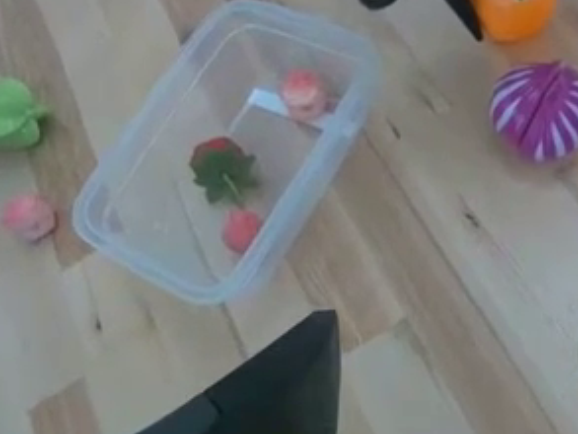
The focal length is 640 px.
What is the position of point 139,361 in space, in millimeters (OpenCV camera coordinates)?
(-84, 84, 391)

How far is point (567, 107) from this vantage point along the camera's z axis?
12.19 inches

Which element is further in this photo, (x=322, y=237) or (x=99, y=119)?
(x=99, y=119)

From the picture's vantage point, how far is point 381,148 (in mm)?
387

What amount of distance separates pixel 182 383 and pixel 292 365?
1.006 feet

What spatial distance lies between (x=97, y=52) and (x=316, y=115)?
19.8cm

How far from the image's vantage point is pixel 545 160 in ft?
1.071

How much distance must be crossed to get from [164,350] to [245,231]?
0.276ft

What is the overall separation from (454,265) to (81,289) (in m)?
0.234

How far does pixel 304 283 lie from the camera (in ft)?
1.216

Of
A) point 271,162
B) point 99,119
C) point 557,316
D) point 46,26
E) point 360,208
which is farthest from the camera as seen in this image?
point 46,26

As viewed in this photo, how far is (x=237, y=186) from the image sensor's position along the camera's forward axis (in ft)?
1.336

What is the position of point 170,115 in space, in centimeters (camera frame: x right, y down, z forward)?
(-7.0, -6.2, 41.0)

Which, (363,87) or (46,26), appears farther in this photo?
(46,26)

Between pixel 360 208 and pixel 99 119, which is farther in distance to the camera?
pixel 99 119

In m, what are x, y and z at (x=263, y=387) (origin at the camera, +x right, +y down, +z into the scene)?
(-0.003, 0.020, 0.077)

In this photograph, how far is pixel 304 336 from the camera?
0.310 feet

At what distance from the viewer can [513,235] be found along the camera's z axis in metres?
0.334

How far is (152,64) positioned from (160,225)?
0.132 metres

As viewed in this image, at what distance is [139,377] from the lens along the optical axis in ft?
1.268

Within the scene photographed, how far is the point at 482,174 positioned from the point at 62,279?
0.272m

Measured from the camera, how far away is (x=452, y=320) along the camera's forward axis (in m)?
0.329

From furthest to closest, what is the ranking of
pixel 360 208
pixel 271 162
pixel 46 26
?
pixel 46 26, pixel 271 162, pixel 360 208
